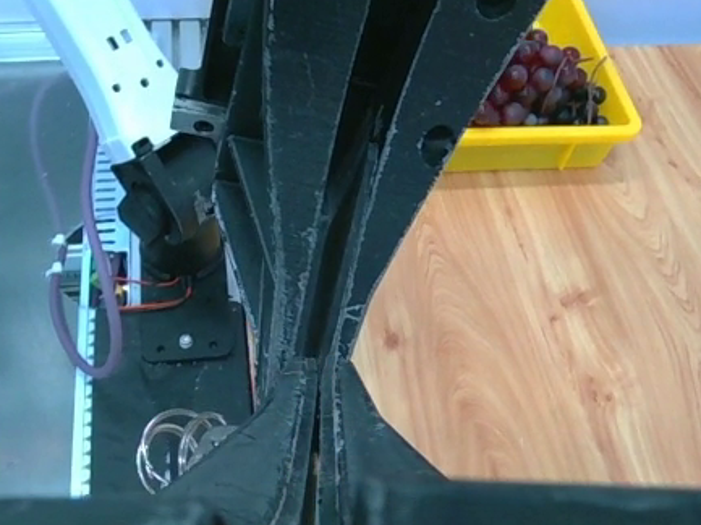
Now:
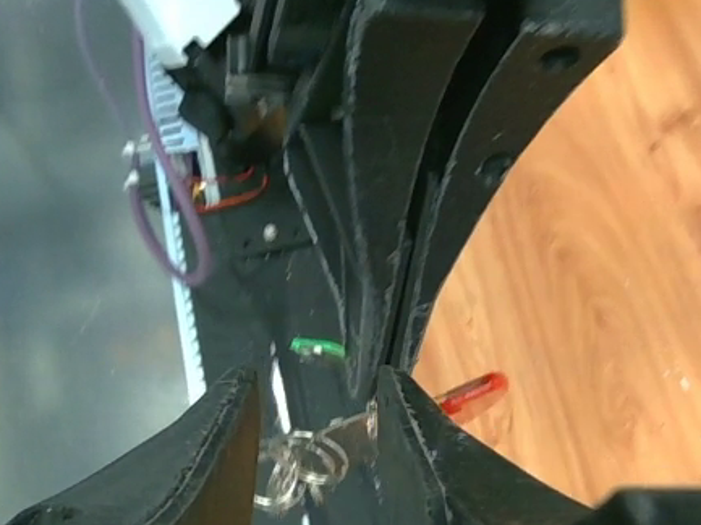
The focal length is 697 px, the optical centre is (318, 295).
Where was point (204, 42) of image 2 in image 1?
[155, 145]
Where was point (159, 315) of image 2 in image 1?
[54, 412]
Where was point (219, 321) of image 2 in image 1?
[117, 422]
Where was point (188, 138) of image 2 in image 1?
[121, 239]
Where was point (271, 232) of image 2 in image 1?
[186, 341]
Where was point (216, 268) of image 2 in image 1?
[124, 367]
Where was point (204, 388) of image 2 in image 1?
[88, 487]
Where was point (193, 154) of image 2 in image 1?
[122, 255]
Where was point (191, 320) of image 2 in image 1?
[88, 417]
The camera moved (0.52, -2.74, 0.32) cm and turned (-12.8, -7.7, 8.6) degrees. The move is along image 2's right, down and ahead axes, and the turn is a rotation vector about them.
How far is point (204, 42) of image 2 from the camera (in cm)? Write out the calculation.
In image 1: (155, 145)
Lens distortion: small
Without the rotation = (155, 145) rotated by (12.8, 7.7, -8.6) degrees = (210, -1)
Disparity in y = -1 - 42 = -43 px
Pixels from centre = -1 - 295 = -296 px
Depth = (focal length * move down - pixels from centre * move ahead) / disparity = (697 * (-2.74) - (-296) * 0.32) / (-43) = (-1909.78 - (-94.72)) / (-43) = -1815.06 / (-43) = 42.2 cm
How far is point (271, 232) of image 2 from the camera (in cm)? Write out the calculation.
In image 1: (186, 341)
Lens distortion: small
Without the rotation = (186, 341) rotated by (12.8, 7.7, -8.6) degrees = (277, 197)
Disparity in y = 197 - 232 = -35 px
Pixels from centre = 197 - 295 = -98 px
Depth = (focal length * move down - pixels from centre * move ahead) / disparity = (697 * (-2.74) - (-98) * 0.32) / (-35) = (-1909.78 - (-31.36)) / (-35) = -1878.42 / (-35) = 53.7 cm
